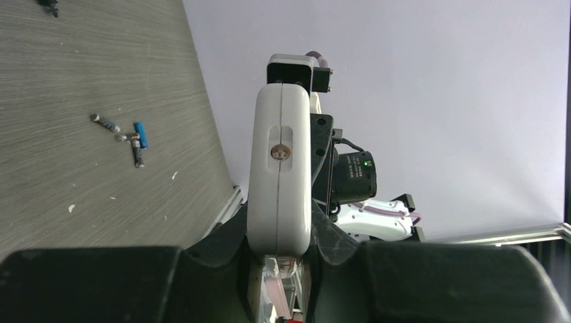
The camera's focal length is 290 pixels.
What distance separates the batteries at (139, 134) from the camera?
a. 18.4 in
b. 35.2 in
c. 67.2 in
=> a
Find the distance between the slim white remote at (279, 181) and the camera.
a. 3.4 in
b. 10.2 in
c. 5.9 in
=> a
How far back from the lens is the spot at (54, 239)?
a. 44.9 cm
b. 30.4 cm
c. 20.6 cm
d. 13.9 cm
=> b
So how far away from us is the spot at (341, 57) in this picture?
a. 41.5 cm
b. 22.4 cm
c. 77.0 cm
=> c
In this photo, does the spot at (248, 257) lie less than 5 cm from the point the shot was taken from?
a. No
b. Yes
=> a
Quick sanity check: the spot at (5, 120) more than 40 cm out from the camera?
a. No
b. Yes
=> a
